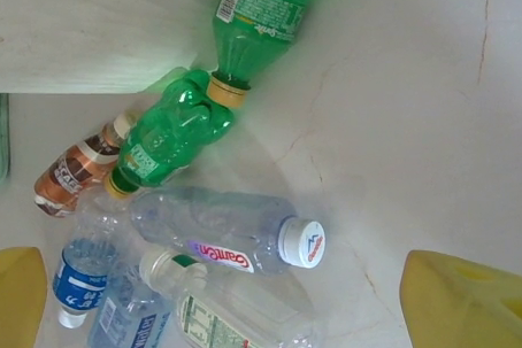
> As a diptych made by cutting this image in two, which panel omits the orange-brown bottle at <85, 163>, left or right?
Right.
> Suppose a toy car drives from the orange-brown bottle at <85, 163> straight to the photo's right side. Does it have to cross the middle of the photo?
Yes.
